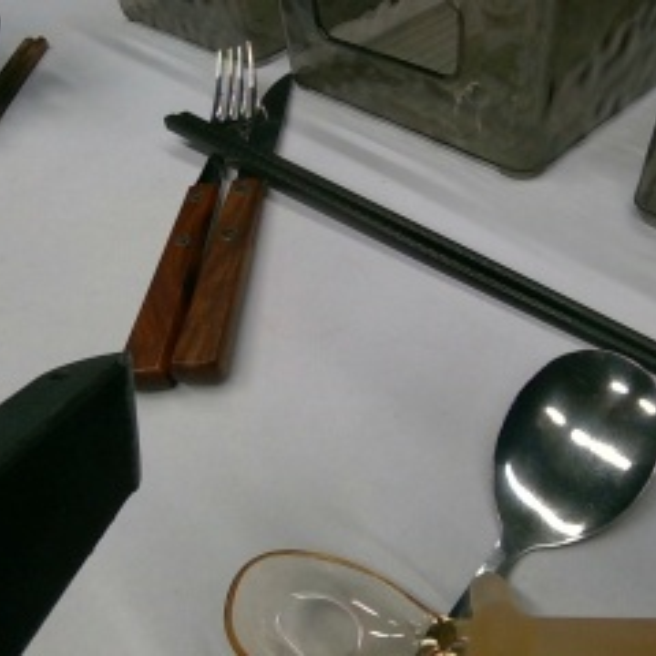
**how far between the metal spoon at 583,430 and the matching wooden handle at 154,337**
0.125 metres

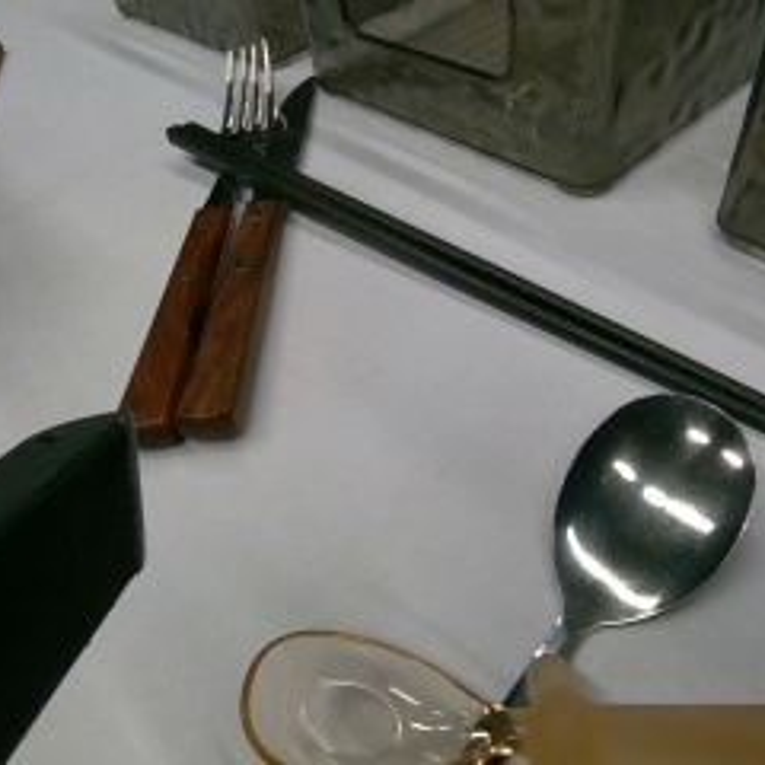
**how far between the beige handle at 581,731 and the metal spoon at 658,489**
0.050 metres

